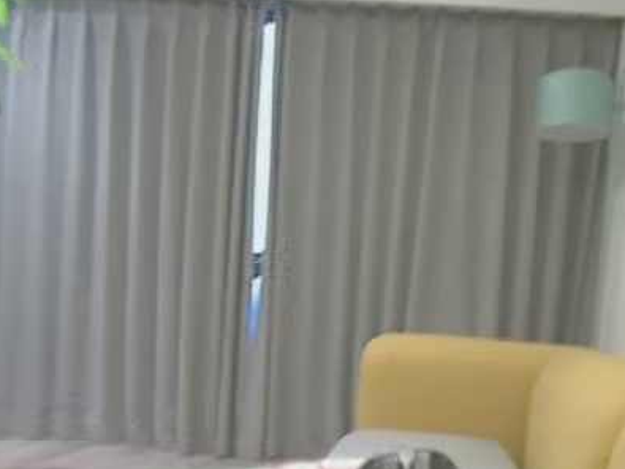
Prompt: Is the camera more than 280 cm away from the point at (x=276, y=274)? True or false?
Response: True

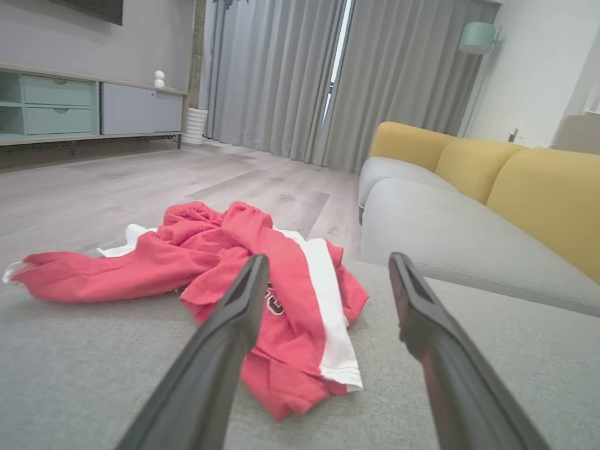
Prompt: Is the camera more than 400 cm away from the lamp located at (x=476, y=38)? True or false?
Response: False

